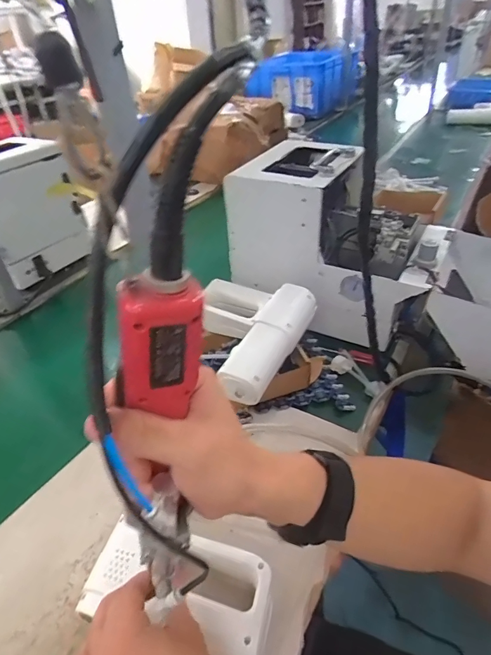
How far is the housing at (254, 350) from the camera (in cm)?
63.3
